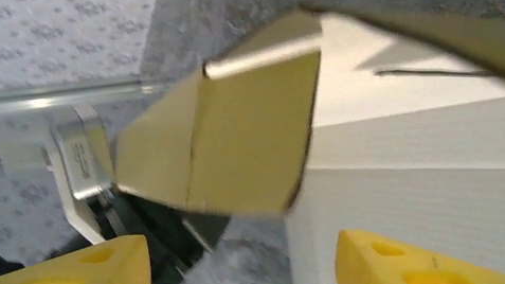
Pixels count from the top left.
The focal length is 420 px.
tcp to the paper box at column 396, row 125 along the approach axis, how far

118 mm

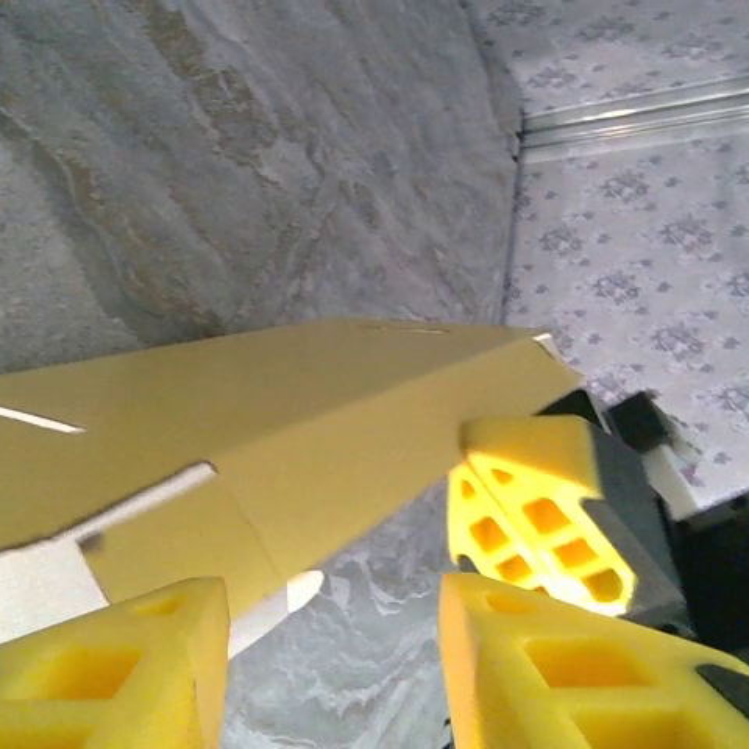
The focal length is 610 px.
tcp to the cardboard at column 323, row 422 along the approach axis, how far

62 mm

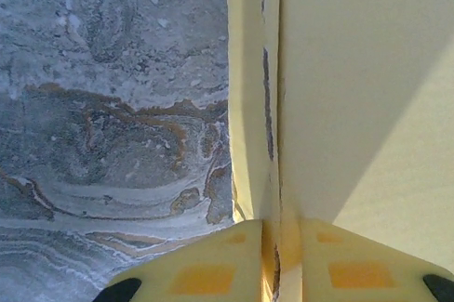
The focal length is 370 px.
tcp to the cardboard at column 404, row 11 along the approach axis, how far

52 mm

